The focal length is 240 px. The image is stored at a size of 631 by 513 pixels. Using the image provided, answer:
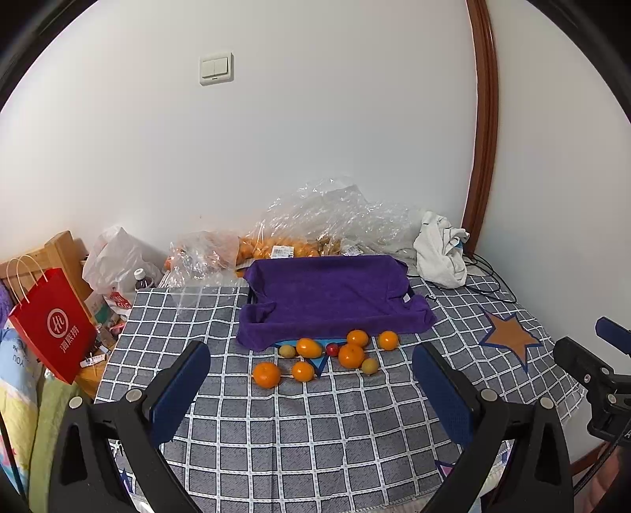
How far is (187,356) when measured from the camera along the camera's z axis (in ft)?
0.29

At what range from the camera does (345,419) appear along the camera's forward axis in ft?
0.94

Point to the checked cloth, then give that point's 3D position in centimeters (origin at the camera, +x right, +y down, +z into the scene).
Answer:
(275, 434), at (-4.7, 21.0, 26.5)

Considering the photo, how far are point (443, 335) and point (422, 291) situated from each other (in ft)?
0.43

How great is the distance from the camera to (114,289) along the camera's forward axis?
1.724 feet

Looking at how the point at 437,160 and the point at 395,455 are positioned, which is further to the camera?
the point at 437,160

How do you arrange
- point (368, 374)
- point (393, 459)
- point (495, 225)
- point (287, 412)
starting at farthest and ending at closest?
point (495, 225) > point (368, 374) > point (287, 412) > point (393, 459)

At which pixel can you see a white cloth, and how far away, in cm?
(442, 252), 52.4 cm

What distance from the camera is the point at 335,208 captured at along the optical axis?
647mm

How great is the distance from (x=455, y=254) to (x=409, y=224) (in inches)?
6.32

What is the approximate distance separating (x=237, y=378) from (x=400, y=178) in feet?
2.16

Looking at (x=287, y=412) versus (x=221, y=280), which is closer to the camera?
(x=287, y=412)

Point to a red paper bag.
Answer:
(55,323)

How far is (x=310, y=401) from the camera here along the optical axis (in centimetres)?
31.0

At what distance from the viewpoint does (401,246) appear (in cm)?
65.7

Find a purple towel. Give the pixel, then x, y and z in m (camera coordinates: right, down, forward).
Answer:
[331,296], at (0.042, 0.048, 0.502)

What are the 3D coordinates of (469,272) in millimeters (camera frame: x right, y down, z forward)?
(455, -1, 593)

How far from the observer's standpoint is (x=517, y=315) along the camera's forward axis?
1.428 feet

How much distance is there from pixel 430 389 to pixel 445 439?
276 millimetres

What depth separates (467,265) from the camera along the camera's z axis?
0.63 m

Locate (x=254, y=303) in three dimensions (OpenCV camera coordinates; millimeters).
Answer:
(-113, 59, 468)
